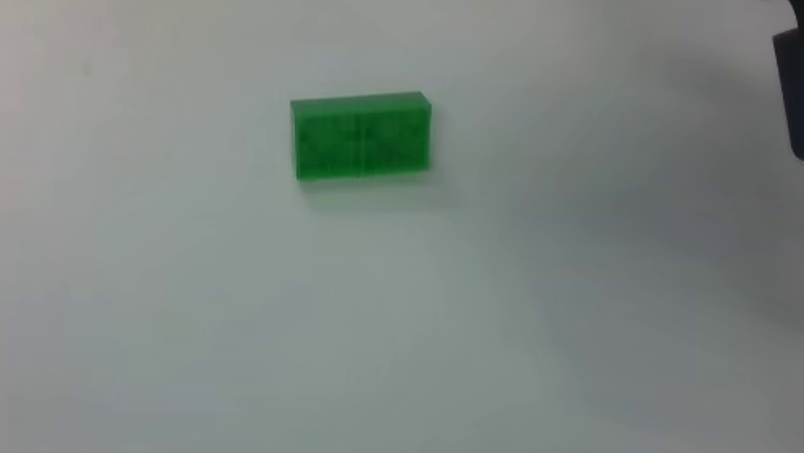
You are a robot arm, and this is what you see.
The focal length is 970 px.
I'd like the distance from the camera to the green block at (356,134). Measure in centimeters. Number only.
22.2
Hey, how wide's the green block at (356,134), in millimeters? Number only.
18
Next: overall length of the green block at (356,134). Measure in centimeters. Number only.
3.1
